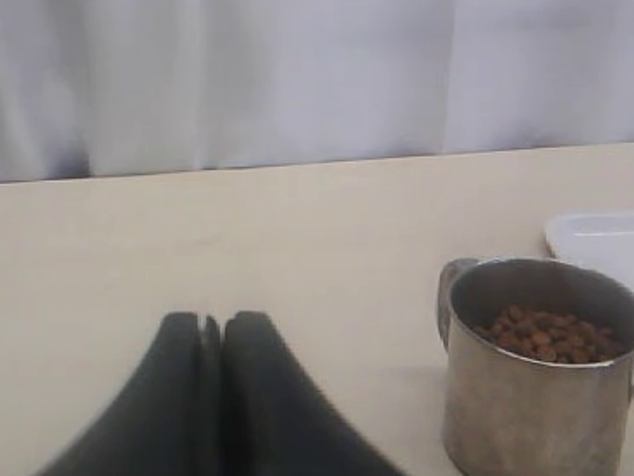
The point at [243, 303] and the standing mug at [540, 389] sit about 219 mm from each other.
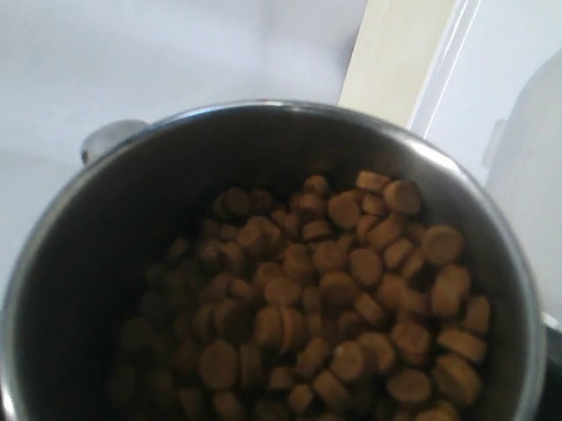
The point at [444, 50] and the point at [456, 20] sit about 25 mm from each other.
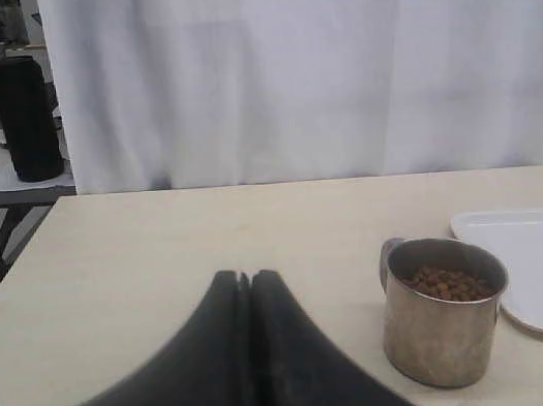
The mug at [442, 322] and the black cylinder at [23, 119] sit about 642 mm from each other.
